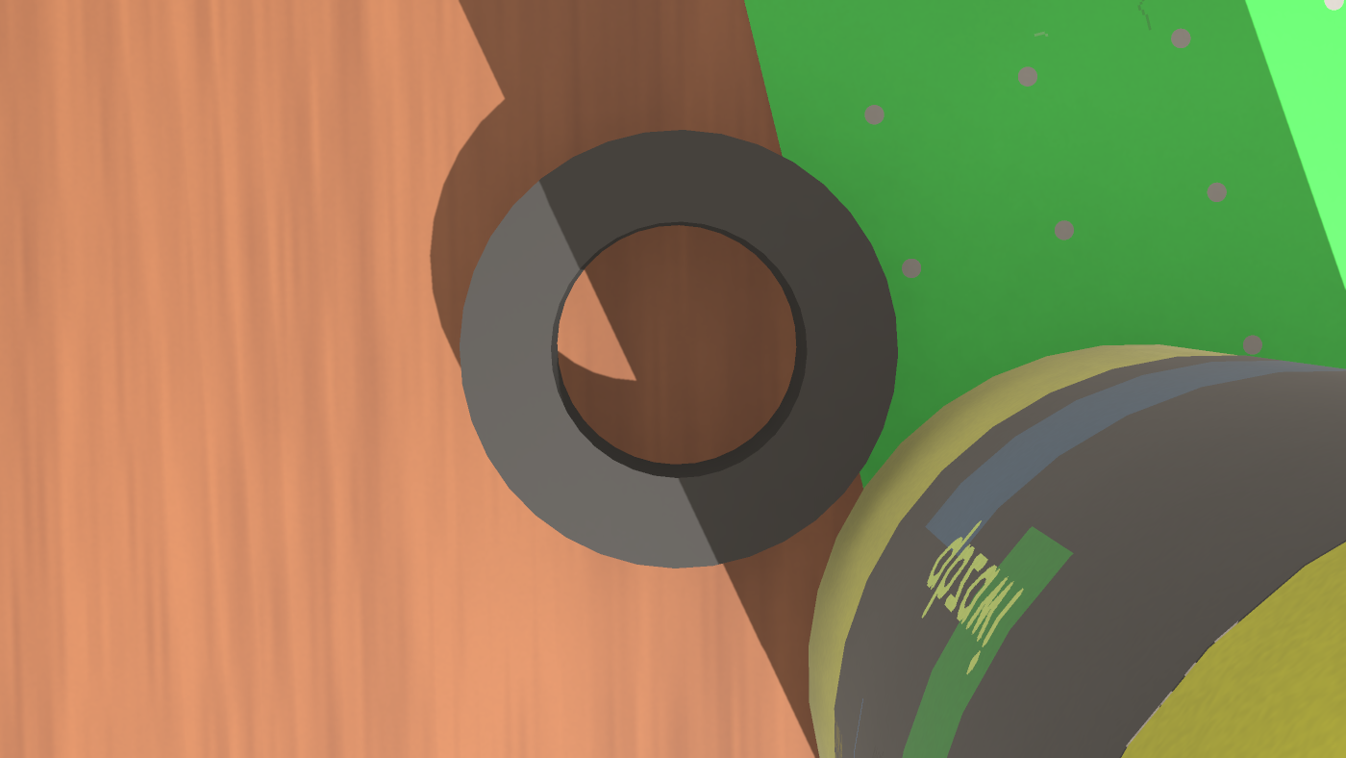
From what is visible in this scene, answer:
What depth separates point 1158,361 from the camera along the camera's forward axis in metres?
0.24

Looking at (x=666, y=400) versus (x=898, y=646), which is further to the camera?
(x=666, y=400)

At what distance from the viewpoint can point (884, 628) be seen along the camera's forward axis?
0.22 metres

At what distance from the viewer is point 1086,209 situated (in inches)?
11.08

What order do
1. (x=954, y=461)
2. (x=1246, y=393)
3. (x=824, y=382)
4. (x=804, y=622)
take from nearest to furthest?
(x=1246, y=393), (x=954, y=461), (x=824, y=382), (x=804, y=622)

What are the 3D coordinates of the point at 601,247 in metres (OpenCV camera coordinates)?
(-0.009, -0.016, 0.262)

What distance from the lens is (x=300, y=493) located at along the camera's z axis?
0.927 ft

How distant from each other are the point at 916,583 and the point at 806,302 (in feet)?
0.19

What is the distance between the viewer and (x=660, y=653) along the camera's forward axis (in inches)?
11.19

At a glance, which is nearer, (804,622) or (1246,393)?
(1246,393)

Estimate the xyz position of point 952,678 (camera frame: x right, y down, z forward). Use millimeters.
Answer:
(24, 25, 179)

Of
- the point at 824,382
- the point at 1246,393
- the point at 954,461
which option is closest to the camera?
the point at 1246,393

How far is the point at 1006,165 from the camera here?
0.28 metres

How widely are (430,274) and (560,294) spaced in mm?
27

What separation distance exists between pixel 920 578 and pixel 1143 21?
102 mm

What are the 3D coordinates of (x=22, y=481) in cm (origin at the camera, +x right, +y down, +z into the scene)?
(-8.7, 1.4, 28.2)

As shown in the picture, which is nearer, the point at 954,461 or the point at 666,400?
the point at 954,461

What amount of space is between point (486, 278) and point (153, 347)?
0.05 m

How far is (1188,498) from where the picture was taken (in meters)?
0.16

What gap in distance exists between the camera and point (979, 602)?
18.4cm

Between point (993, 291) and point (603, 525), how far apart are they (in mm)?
62

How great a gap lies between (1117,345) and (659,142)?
0.225 ft

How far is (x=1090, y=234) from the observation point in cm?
28.2
